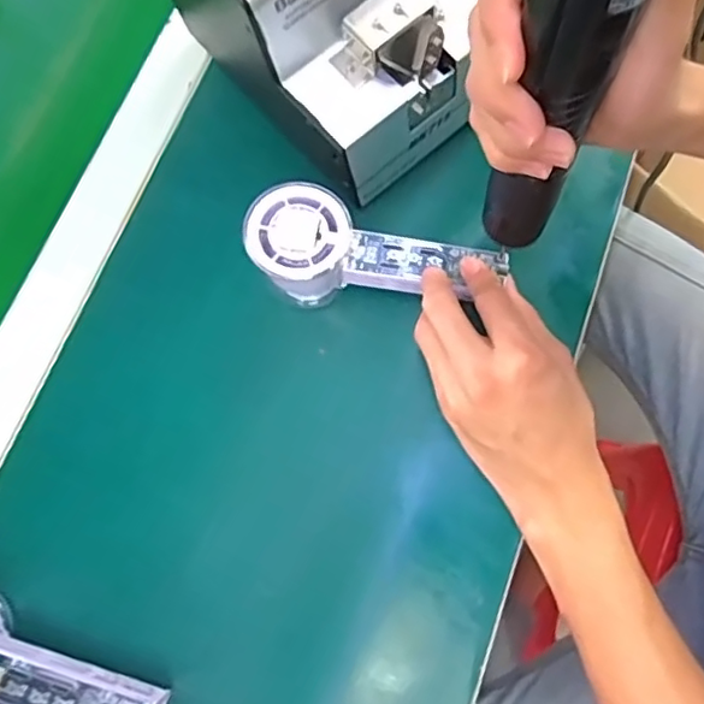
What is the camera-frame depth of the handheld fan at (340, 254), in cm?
40.9
